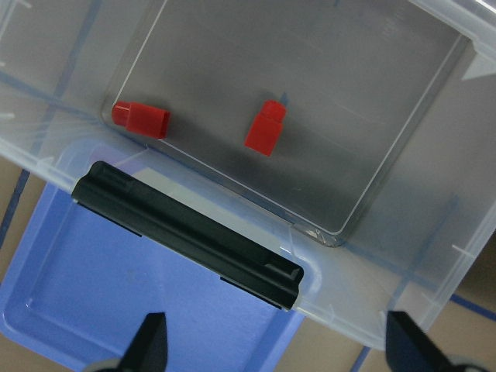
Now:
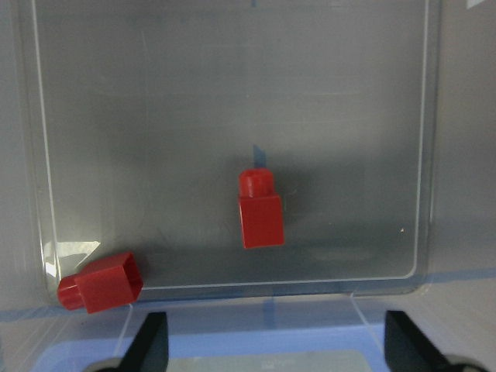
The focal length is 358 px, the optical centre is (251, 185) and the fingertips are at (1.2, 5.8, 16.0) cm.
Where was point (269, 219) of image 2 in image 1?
[269, 135]
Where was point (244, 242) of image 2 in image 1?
[246, 140]
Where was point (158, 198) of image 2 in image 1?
[206, 89]
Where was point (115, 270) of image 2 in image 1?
[158, 112]
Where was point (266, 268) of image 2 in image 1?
[246, 174]
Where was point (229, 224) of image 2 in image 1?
[241, 131]
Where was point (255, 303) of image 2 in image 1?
[227, 193]
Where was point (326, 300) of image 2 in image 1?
[273, 217]
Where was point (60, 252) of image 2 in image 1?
[124, 90]
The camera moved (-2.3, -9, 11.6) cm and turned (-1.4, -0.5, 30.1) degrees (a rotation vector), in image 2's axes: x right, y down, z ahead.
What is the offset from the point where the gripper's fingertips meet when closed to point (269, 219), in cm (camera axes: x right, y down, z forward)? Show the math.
Same point in image 1: (269, 135)
Lens distortion: small
Corrected for the turn = (269, 135) rotated by (1.4, 0.5, -30.1) degrees = (242, 123)
Disparity in y = 123 − 219 = -96 px
Pixels from centre = 123 − 185 = -62 px
Depth = (focal length × move down − pixels from centre × move ahead) / disparity = (358 × (-9) − (-62) × 11.6) / (-96) = (-3222 − (-719.2)) / (-96) = -2502.8 / (-96) = 26.1 cm
Right of the camera = (x − centre x) × depth / focal length = (269 − 251) × 26.1 / 358 = 1.3 cm
Down from the camera = (y − centre y) × depth / focal length = (219 − 185) × 26.1 / 358 = 2.5 cm
From the fingertips = (right, down, depth) − fingertips = (1.3, 2.5, 26.1) − (1.2, 5.8, 16.0) = (0.1, -3.3, 10.1) cm
Between the fingers? no
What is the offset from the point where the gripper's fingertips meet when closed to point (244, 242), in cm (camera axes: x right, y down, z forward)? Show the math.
Same point in image 1: (246, 140)
Lens distortion: small
Corrected for the turn = (246, 140) rotated by (1.4, 0.5, -30.1) degrees = (225, 139)
Disparity in y = 139 − 242 = -103 px
Pixels from centre = 139 − 185 = -46 px
Depth = (focal length × move down − pixels from centre × move ahead) / disparity = (358 × (-9) − (-46) × 11.6) / (-103) = (-3222 − (-533.6)) / (-103) = -2688.4 / (-103) = 26.1 cm
Right of the camera = (x − centre x) × depth / focal length = (244 − 251) × 26.1 / 358 = -0.5 cm
Down from the camera = (y − centre y) × depth / focal length = (242 − 185) × 26.1 / 358 = 4.2 cm
From the fingertips = (right, down, depth) − fingertips = (-0.5, 4.2, 26.1) − (1.2, 5.8, 16.0) = (-1.7, -1.6, 10.1) cm
Between the fingers? no
